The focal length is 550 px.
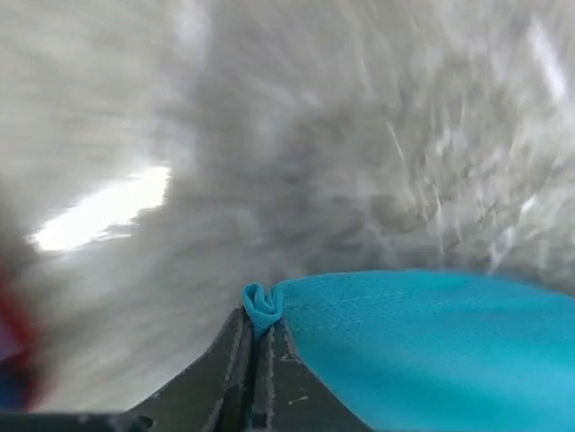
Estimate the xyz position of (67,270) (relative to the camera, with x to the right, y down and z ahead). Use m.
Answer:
(-0.079, 0.020, 0.195)

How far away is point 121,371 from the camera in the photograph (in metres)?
0.20

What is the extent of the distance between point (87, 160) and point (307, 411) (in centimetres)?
14.3

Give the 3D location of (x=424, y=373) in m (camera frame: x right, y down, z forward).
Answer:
(0.052, 0.060, 0.205)

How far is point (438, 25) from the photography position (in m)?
0.21

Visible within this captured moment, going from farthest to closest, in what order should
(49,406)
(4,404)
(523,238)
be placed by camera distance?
(523,238) → (49,406) → (4,404)

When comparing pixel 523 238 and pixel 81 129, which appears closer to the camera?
pixel 81 129

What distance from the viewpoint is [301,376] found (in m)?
0.10

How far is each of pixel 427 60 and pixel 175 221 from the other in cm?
11.0

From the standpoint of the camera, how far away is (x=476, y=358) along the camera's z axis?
207mm

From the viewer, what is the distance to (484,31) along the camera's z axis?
209 mm

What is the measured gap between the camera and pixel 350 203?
208 millimetres

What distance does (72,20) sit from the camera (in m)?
0.19

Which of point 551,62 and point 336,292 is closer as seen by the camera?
point 336,292

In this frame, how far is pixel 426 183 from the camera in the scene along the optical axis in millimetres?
212

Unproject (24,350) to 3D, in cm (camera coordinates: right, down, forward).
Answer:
(-9.5, 4.8, 19.2)

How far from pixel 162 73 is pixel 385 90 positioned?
0.08m

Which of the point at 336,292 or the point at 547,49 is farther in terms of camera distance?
the point at 547,49

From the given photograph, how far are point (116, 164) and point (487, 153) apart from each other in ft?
0.46

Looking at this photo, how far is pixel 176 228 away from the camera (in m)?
0.20

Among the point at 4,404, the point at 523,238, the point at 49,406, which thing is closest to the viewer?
the point at 4,404

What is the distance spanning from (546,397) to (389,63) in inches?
5.85

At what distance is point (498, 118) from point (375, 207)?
0.193 ft
